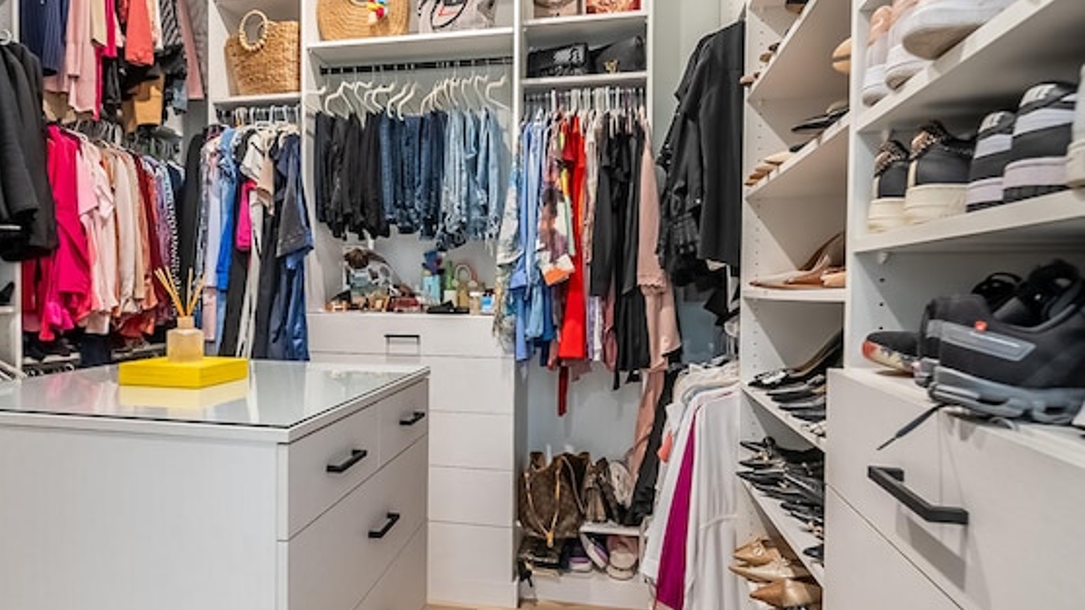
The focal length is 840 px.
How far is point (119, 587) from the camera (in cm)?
146.2
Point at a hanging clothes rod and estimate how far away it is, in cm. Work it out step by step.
Position in the image: (417, 67)
Opposite edges: (320, 71), (513, 61)
Size in pixels = sqrt((513 - 320)^2 + (71 - 61)^2) = 193 px
Physical size ≈ 80.7 cm
Depth = focal length * physical size / size in pixels = 840 * 80.7 / 193 = 351.2 cm
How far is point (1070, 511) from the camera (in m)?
0.862
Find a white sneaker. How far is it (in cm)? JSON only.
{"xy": [957, 14], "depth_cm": 112.9}
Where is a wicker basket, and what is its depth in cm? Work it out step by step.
Position in the image: (357, 12)
Opposite edges: (318, 16), (408, 6)
Size in pixels = sqrt((408 - 318)^2 + (16 - 6)^2) = 91 px
Physical size ≈ 34.7 cm
Depth = focal length * physical size / size in pixels = 840 * 34.7 / 91 = 320.3 cm
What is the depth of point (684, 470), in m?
2.346
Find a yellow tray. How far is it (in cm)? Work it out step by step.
Position in the image: (184, 373)
Opposite edges: (119, 375), (248, 369)
Size in pixels = sqrt((248 - 119)^2 + (375 - 369)^2) = 129 px
Physical size ≈ 27.8 cm
Depth = focal length * physical size / size in pixels = 840 * 27.8 / 129 = 181.0 cm
